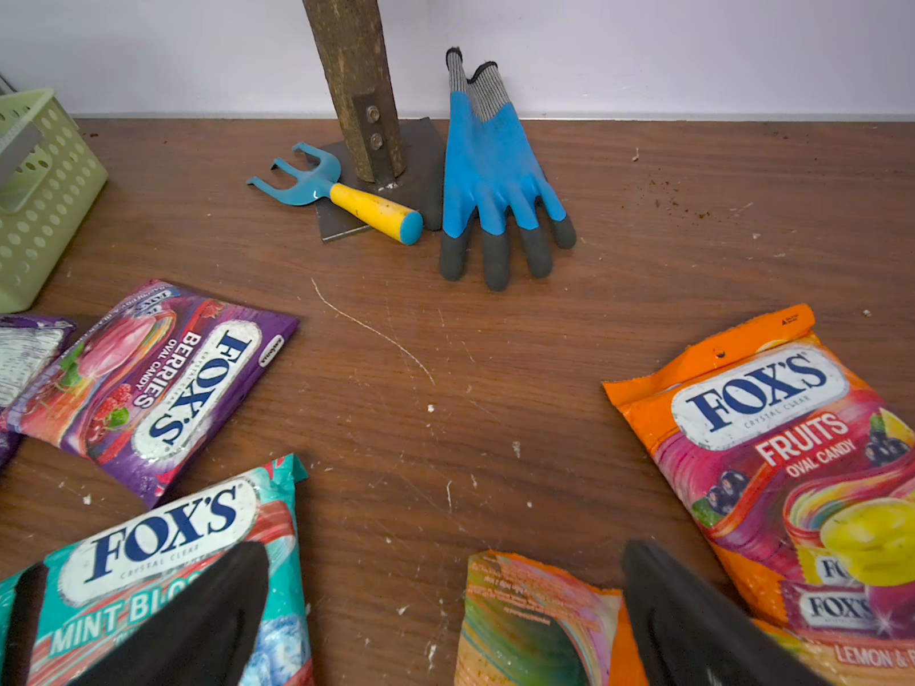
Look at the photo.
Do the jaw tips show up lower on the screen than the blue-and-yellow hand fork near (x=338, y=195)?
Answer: Yes
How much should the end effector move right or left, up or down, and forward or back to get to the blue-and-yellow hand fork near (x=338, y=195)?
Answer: Left 86 mm, up 45 mm, forward 311 mm
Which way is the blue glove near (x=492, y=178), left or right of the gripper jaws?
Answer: Right
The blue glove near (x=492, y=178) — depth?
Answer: 335 mm
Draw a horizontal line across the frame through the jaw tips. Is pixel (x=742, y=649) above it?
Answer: No
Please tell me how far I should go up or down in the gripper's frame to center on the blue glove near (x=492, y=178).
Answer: Up 60 mm
